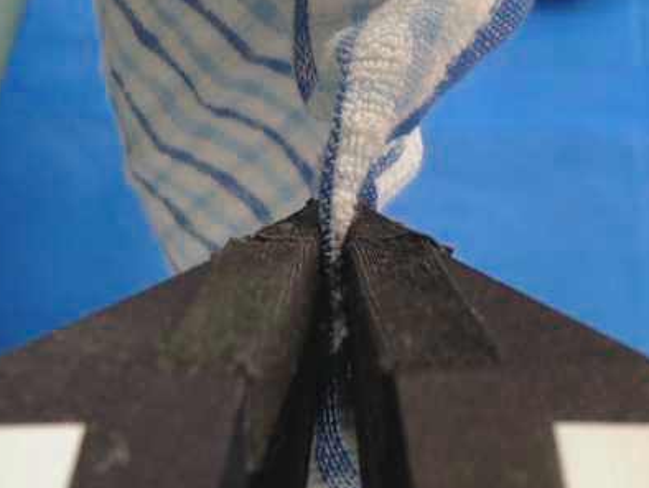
What's the camera's distance to the spot at column 468, row 99, in inches?
Approximately 26.8 inches.
What depth would a depth sensor at the camera report for the spot at column 116, row 315, in inches?
Approximately 4.3 inches.
Estimate, in the real 3D scene, the distance from the spot at column 116, row 315 to the spot at column 564, row 472. (Unit: inches)
Approximately 1.9 inches.
which of the spot at column 611, row 119 and the spot at column 564, row 472 does the camera see from farther away
The spot at column 611, row 119.
Guess how far the spot at column 615, row 84 is from the lens. (Unit: inches)
Approximately 26.7 inches.
From the camera, how far is the spot at column 506, row 65, in inches?
Approximately 27.3 inches.
camera to the spot at column 50, row 170 distance pls
(Unit: inches)
Approximately 26.5 inches.
